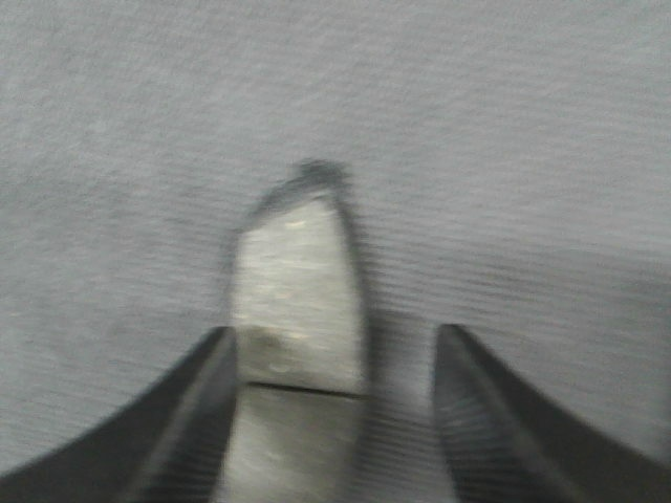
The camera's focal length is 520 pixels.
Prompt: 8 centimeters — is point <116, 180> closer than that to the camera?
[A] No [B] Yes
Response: A

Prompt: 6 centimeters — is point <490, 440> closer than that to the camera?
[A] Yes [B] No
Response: B

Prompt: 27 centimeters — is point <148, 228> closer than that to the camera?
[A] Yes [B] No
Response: A

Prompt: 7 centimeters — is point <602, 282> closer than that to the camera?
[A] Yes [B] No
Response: B

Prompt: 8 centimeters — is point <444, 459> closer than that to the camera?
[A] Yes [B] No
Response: B

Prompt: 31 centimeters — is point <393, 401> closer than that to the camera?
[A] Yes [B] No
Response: A

